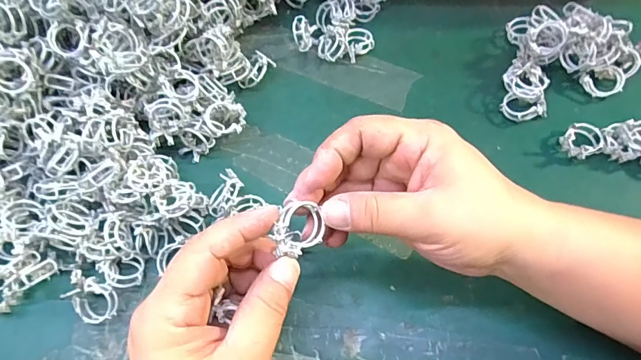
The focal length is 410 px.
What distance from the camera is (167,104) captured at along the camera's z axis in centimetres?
29.4

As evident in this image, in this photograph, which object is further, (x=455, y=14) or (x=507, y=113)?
(x=455, y=14)

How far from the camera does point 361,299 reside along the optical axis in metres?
0.271

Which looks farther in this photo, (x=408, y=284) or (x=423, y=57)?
(x=423, y=57)

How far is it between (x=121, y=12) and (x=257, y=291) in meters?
0.240

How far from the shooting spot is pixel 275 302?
0.194 metres

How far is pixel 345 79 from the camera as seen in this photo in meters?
0.353

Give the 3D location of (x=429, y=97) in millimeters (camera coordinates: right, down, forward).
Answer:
(90, -68, 341)

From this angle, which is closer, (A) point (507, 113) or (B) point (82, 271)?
(B) point (82, 271)

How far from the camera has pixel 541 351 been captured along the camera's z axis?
0.252 meters

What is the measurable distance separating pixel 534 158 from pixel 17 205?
0.373 metres

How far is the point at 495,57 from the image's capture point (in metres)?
0.352

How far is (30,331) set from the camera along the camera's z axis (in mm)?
273

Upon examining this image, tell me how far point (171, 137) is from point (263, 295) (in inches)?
6.62

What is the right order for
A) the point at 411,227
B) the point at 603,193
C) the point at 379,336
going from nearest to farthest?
the point at 411,227 < the point at 379,336 < the point at 603,193

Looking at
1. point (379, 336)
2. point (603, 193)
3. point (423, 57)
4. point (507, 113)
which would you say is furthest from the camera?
point (423, 57)

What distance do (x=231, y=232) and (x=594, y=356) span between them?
0.230 meters

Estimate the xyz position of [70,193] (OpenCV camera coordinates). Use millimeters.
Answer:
(-166, 9, 275)

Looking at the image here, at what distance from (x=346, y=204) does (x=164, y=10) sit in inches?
8.63

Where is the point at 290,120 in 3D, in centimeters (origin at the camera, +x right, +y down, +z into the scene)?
(-2.5, -4.9, 33.9)

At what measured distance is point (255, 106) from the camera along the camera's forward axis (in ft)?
1.139

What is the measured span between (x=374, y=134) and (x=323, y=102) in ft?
0.486

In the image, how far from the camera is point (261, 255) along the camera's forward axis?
216 millimetres
